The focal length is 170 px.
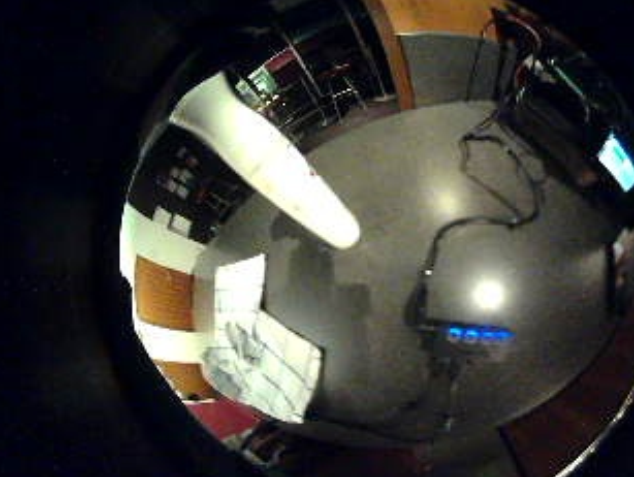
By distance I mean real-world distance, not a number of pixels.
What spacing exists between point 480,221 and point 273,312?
395 mm

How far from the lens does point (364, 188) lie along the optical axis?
293 millimetres

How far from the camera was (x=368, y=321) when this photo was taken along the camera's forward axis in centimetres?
20.9

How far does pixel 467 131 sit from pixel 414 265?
0.318 metres

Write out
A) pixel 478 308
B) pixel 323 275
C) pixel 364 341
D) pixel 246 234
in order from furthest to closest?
1. pixel 246 234
2. pixel 323 275
3. pixel 364 341
4. pixel 478 308

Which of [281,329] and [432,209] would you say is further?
[281,329]

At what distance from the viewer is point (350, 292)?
0.242 meters

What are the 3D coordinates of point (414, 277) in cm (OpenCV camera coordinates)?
(12.5, 5.3, 19.3)

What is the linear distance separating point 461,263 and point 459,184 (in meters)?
0.131

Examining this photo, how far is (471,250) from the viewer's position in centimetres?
15.4

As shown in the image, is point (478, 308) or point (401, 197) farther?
point (401, 197)

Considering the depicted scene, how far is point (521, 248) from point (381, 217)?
22.6 cm

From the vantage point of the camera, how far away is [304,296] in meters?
0.287

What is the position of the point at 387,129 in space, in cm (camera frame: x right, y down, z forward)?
(14.6, -26.9, 32.8)

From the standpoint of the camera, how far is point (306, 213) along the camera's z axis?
194 millimetres

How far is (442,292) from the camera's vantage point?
0.162 meters

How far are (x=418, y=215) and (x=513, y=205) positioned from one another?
163mm

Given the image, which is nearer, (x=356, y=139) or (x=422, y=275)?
(x=422, y=275)

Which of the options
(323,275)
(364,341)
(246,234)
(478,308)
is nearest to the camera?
(478,308)

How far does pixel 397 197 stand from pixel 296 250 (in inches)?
8.32

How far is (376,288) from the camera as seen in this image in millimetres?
218

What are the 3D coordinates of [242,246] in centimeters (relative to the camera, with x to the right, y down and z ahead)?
(-21.9, 2.2, 47.3)

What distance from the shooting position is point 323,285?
10.74 inches
